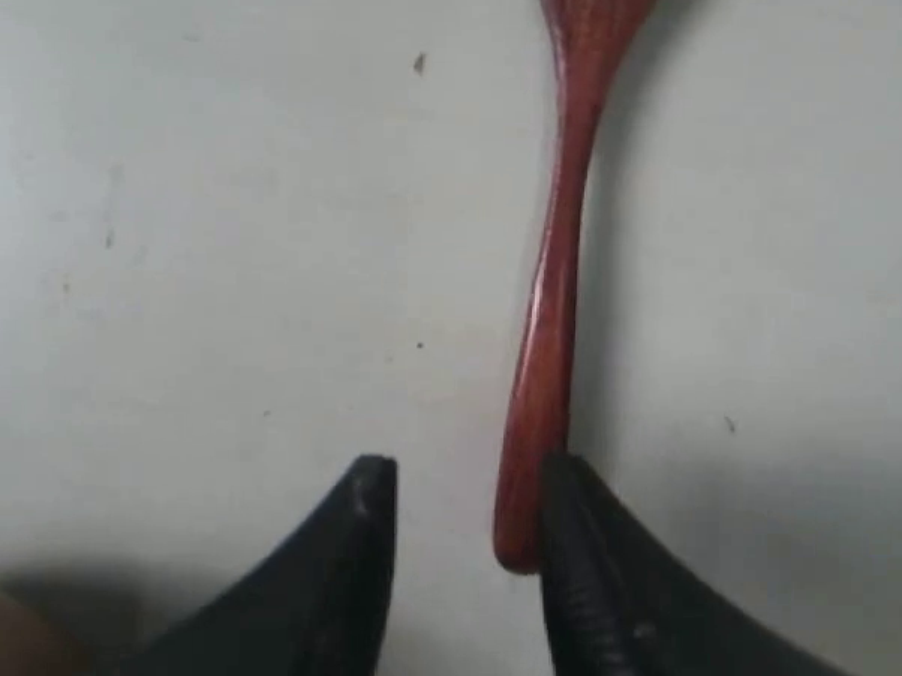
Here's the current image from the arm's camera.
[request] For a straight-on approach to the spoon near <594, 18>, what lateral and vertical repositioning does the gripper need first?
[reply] Right by 2.6 cm, up by 7.5 cm.
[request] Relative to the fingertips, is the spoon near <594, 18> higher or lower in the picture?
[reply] Higher.
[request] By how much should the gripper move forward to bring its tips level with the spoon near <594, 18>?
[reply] 6.7 cm.
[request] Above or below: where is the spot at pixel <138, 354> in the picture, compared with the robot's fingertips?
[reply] Above.
